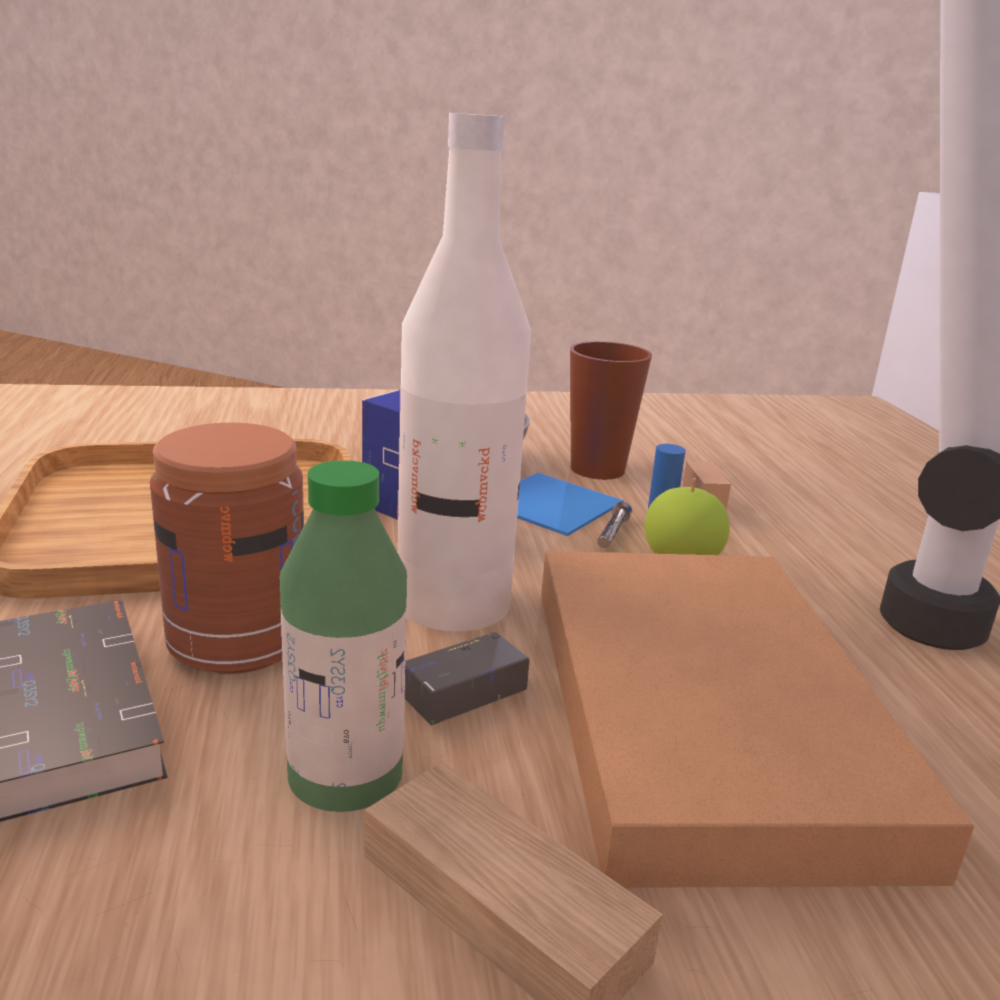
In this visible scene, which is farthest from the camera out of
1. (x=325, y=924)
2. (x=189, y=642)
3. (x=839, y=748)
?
(x=189, y=642)

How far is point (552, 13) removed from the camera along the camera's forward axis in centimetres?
305.9

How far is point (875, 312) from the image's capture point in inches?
117.02

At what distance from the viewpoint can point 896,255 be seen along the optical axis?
2.891m

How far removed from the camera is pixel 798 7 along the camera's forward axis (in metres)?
2.768

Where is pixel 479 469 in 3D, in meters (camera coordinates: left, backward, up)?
(0.012, -0.534, 0.018)

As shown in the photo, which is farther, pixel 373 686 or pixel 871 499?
pixel 871 499

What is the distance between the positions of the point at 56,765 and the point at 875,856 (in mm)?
364

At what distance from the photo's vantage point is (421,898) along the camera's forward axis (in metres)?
0.377

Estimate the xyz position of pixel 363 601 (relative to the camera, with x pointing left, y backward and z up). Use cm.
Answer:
(5.7, -38.3, -4.3)

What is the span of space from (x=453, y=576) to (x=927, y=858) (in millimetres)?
291

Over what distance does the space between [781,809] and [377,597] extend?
19.6 centimetres

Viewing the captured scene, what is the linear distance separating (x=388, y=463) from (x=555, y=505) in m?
0.147

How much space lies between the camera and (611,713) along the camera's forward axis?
44.8 centimetres

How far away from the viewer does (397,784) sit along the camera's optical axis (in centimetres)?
44.2

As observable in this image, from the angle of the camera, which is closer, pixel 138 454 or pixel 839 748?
pixel 839 748

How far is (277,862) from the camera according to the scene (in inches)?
15.52
